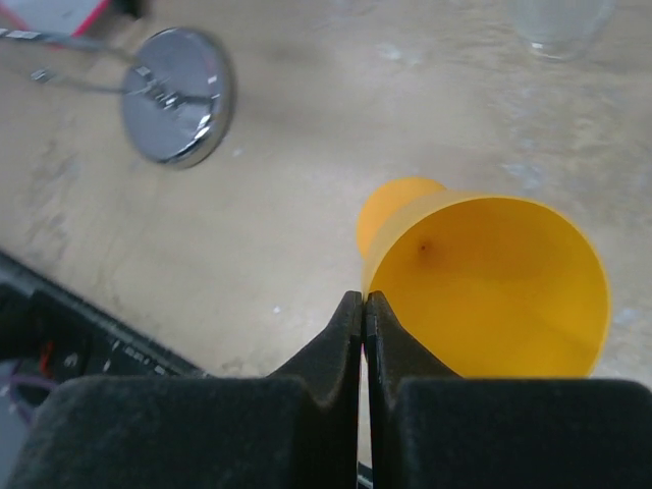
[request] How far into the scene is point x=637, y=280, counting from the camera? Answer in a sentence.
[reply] Measured from the camera, point x=637, y=280 is 29.0cm away.
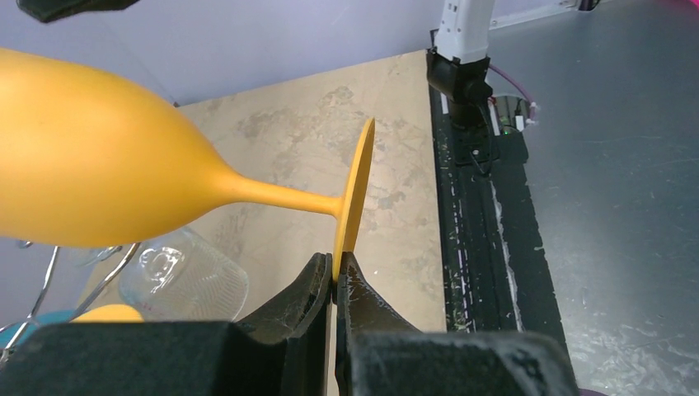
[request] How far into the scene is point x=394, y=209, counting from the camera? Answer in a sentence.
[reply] Measured from the camera, point x=394, y=209 is 58.2cm away.
